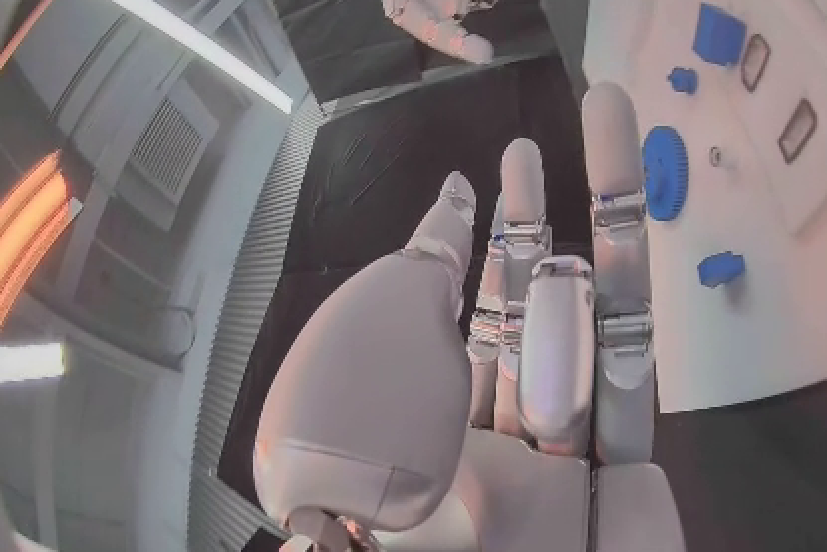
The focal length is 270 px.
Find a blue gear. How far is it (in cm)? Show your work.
Position in the image: (662, 154)
Endpoints: (662, 125), (671, 219)
Size in pixels = √((671 - 662)² + (219 - 125)²) = 94 px
Actual size ≈ 5.8 cm
Distance = focal length × actual size / size in pixels = 270 × 5.8 / 94 = 16.7 cm
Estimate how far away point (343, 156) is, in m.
1.153
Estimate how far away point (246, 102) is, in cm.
181.3
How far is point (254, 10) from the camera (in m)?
1.635
